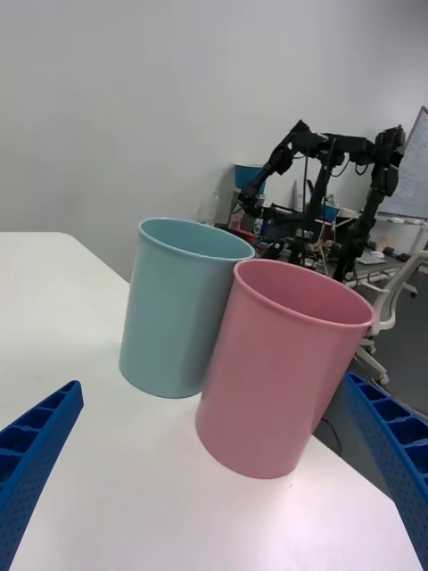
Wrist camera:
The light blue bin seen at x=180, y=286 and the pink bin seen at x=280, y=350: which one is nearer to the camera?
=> the pink bin
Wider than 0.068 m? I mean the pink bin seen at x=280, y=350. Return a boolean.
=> true
